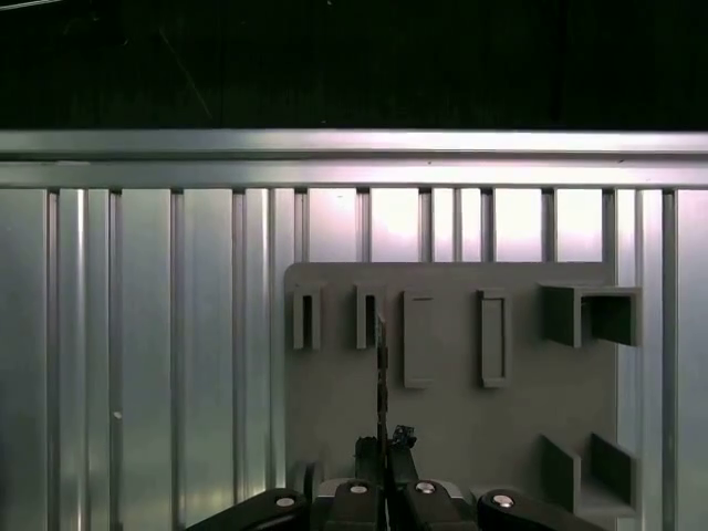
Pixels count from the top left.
(1) Compute the depth of the spot at pixel (592, 443) in camera coordinates. Use cm. Digits only.
Solution: 27.2
(2) Give me the depth of the spot at pixel (363, 309). Use cm. Digits only.
Solution: 25.2
(3) What's the depth to the spot at pixel (91, 233) (cm)? Digits only.
Solution: 27.5
(4) Please report the distance between the lens and the spot at pixel (117, 107). Use cm. Digits only.
Solution: 106.9
(5) From where this photo was taken, how far away is the spot at pixel (69, 87) (cm)? Digits only.
Solution: 106.7
(6) What's the spatial distance between the spot at pixel (363, 309) and the spot at pixel (91, 233) (cm)? Digits only.
Solution: 18.0
(7) how far is it the spot at pixel (117, 107) to the spot at pixel (69, 87)
Use cm. Digits only.
Solution: 13.0
